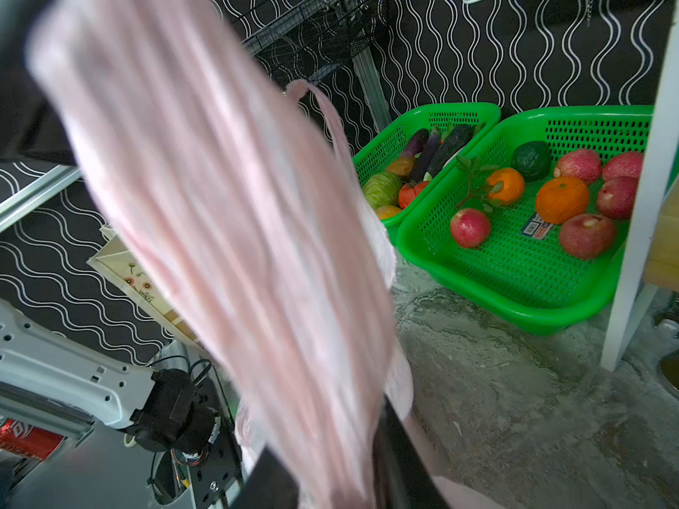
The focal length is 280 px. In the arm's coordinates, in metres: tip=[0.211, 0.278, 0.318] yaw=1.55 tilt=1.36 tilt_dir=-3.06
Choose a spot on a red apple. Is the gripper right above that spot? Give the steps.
Red apple: pixel (587, 236)
Going straight down, the gripper lands at: (333, 409)
Gap right in the image ~ 0.247 m
Gap up in the image ~ 0.246 m
Image right, in the arm's axes = (cos(yaw), sin(yaw)) = (cos(1.55), sin(1.55)) = (0.021, 1.000)
Image up, in the arm's axes = (-sin(yaw), cos(yaw)) = (-1.000, 0.021)
Move = gap right * image right + gap up * image up = 0.247 * (0.021, 1.000) + 0.246 * (-1.000, 0.021) = (-0.241, 0.252) m
New position = tip + move = (0.211, 0.278) + (-0.241, 0.252) = (-0.030, 0.530) m
Length of the move = sqrt((-0.241)**2 + 0.252**2) = 0.349 m
Lined up (within 0.02 m)? 0.349 >= 0.02, so no
